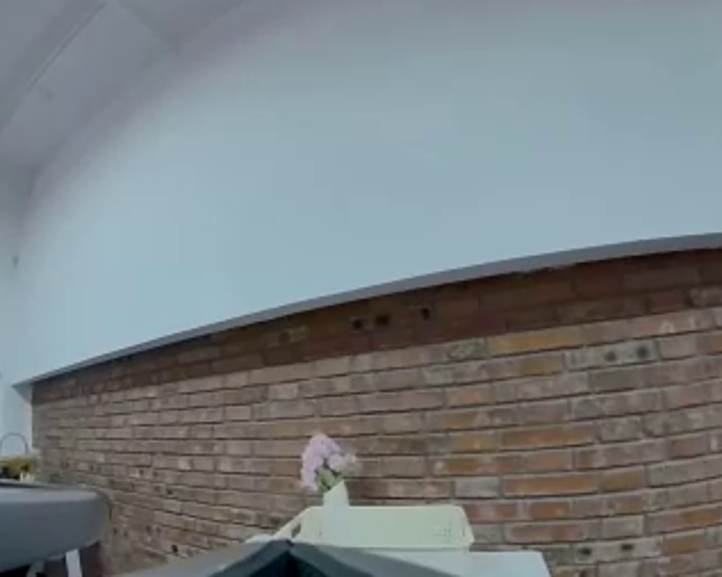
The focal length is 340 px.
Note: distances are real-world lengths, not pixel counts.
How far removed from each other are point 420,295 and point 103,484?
62.59 inches

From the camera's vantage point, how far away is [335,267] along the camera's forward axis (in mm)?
893

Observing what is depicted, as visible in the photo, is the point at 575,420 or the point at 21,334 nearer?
the point at 575,420

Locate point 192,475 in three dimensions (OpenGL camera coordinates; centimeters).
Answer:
(-59.2, -64.4, -99.2)

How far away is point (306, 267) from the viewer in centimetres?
92.2

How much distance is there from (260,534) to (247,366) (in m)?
0.55

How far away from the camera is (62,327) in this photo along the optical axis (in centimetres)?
131.7

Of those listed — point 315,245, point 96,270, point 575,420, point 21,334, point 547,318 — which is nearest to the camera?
point 575,420

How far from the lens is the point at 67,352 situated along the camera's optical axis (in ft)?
4.11

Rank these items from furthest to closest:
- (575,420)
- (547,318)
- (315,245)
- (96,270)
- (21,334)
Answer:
(21,334), (96,270), (315,245), (547,318), (575,420)

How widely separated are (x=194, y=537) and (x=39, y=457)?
149.0cm

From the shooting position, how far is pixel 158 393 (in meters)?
1.15

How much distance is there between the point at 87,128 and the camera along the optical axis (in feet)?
5.95

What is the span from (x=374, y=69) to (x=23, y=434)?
2.73 metres

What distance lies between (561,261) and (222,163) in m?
1.08

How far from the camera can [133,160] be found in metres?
1.43

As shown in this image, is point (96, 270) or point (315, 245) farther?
point (96, 270)

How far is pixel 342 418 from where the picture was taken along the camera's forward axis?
2.949ft

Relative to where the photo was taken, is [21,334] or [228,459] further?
[21,334]

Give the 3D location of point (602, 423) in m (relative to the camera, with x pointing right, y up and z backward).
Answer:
(0.577, -0.278, -0.701)

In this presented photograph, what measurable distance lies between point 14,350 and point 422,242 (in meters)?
2.44

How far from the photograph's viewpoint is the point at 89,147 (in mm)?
1706

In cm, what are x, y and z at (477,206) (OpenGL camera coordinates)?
(27.1, 19.6, -82.6)
